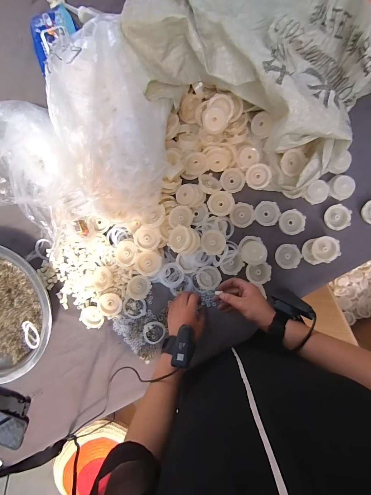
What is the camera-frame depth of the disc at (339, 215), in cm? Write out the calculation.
Opposite edges: (323, 217), (351, 217)
True size across the view ≈ 6.1 cm
Size in pixels = 351 − 323 = 28 px
Focal length ≈ 230 px
Depth = focal length × true size ÷ size in pixels = 230 × 6.1 ÷ 28 = 50.1 cm
